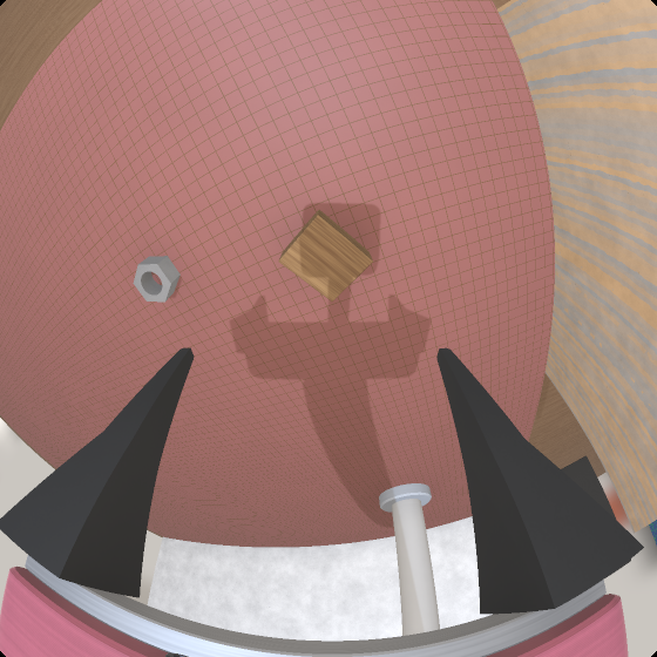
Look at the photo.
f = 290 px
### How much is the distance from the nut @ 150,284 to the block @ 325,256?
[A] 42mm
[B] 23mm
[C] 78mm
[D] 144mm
D

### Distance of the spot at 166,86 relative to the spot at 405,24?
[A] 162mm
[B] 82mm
A

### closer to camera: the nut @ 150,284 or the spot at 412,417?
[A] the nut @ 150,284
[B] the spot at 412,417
A

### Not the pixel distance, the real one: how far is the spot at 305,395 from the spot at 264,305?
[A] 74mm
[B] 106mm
B

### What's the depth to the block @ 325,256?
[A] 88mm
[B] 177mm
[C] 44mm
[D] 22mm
B

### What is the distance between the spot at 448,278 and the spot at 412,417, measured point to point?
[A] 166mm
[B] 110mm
A

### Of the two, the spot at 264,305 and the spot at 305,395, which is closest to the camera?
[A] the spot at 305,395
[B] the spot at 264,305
B

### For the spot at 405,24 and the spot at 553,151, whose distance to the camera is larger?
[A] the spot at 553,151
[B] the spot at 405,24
A

